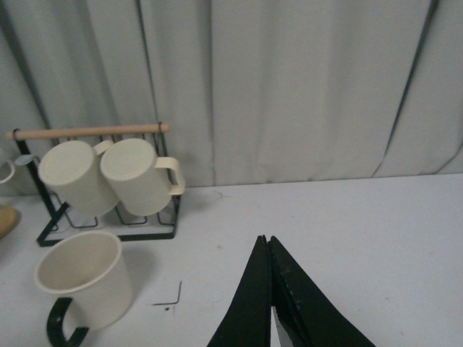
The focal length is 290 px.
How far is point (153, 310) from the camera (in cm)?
37.0
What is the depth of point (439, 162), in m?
0.61
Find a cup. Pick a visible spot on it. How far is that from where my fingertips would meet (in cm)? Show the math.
Where the fingertips would meet: at (254, 241), depth ≈ 10.0 cm
Cup: at (82, 271), depth ≈ 38.4 cm
Forward = object depth - fingertip depth = 38.4 - 10.0 = 28.4 cm
Right of the fingertips ≈ -20.8 cm
Down from the fingertips ≈ 10.5 cm
Distance = √(forward² + right² + down²) = √(28.4² + (-20.8)² + 10.5²) = 36.7 cm
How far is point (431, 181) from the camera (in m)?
0.62
